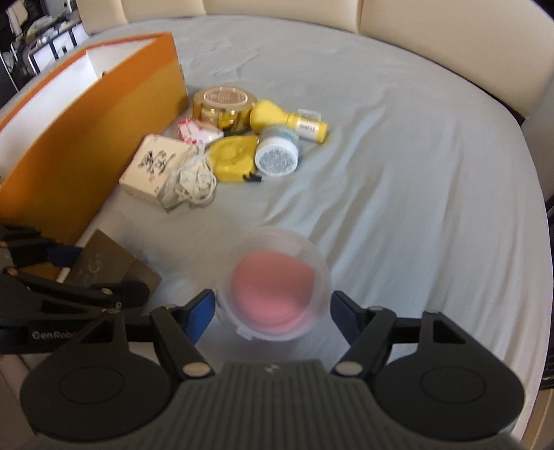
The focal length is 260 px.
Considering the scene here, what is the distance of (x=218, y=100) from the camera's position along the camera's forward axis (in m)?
0.25

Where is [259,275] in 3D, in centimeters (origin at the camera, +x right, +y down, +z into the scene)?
(-0.8, 2.2, 13.6)

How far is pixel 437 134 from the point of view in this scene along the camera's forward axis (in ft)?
0.90

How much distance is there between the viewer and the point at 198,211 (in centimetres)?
22.3

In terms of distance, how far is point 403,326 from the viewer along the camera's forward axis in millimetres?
77

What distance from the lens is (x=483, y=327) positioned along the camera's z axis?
15.9 centimetres

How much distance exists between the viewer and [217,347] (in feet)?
0.55

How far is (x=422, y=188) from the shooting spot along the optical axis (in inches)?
9.02

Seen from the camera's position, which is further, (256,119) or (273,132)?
(256,119)

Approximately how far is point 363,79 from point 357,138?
15.8 centimetres

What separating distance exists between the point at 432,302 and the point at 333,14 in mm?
620

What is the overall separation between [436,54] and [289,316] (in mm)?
606

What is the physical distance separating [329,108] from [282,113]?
0.08 meters

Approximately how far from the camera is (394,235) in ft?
0.67

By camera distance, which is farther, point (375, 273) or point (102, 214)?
point (102, 214)

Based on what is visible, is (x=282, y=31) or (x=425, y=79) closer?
(x=425, y=79)

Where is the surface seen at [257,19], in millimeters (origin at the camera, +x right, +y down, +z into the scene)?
(-48, -552, 498)

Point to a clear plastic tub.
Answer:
(274, 280)
